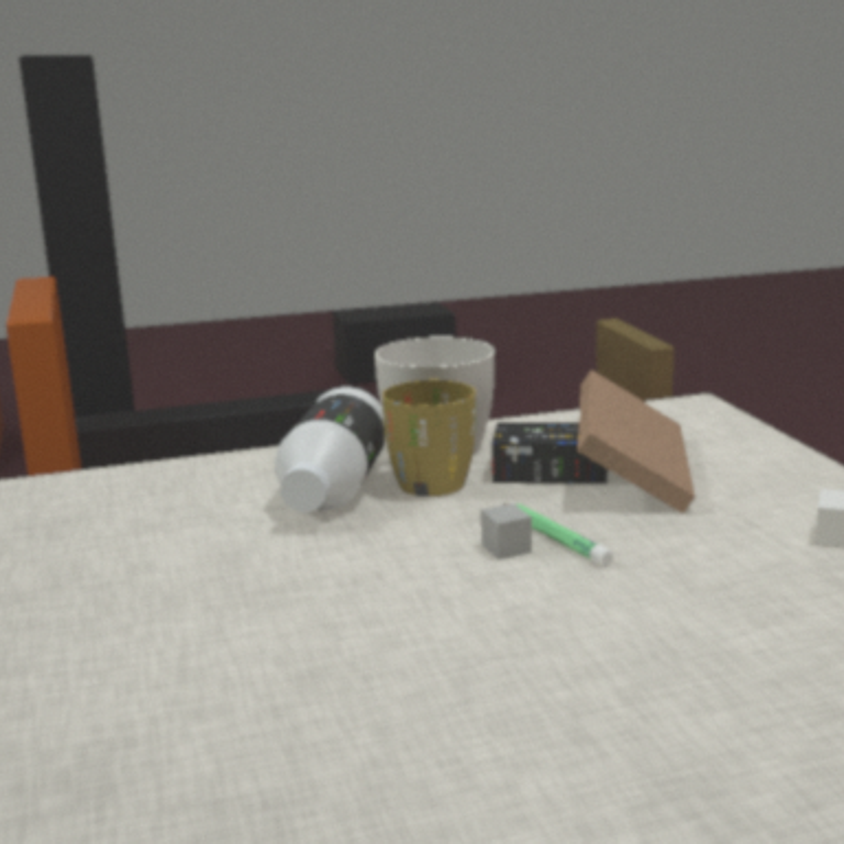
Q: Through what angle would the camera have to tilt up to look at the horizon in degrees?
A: 18°
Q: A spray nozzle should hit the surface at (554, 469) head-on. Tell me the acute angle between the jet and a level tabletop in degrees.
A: 0°
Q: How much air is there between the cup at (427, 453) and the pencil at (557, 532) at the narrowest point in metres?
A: 0.046 m
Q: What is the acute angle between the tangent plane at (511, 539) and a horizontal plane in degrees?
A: 90°
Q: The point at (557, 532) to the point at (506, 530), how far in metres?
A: 0.040 m
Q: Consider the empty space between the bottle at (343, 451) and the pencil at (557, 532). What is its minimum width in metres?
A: 0.097 m
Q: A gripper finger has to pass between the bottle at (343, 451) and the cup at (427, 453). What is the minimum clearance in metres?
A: 0.007 m
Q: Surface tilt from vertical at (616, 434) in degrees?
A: 58°
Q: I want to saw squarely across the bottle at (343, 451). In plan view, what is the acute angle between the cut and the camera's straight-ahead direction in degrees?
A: 80°
